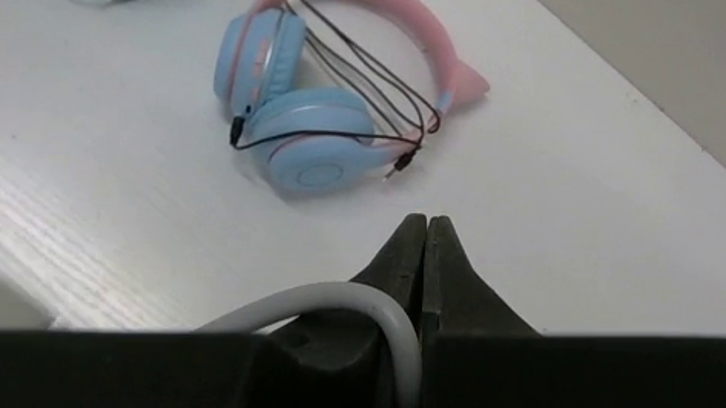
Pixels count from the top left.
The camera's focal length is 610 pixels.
Q1. Distance the end effector must still advance to come level with the headphones at x=312, y=135? A rough figure will do.
A1. around 19 cm

Q2. how far left-right is the headphones at x=312, y=135 relative to the hand
A rough figure will do.
A2. left 9 cm

